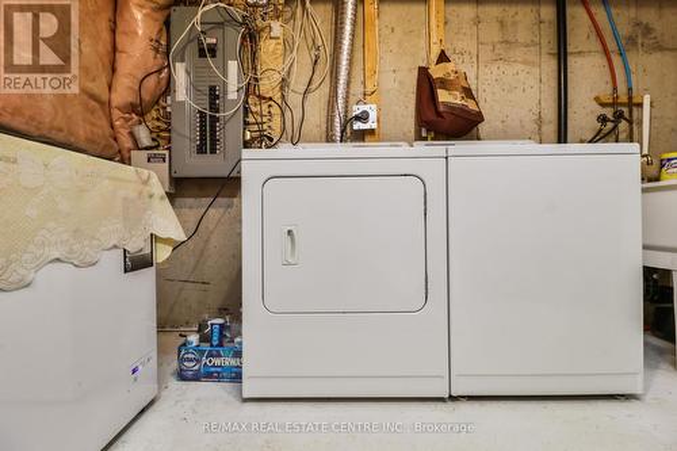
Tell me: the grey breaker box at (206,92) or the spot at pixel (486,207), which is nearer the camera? The spot at pixel (486,207)
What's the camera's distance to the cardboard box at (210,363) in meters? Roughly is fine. 1.6 metres
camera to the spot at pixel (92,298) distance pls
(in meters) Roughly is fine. 1.2 metres
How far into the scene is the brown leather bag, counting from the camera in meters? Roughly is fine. 2.0 metres
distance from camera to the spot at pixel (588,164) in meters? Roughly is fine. 1.4 metres
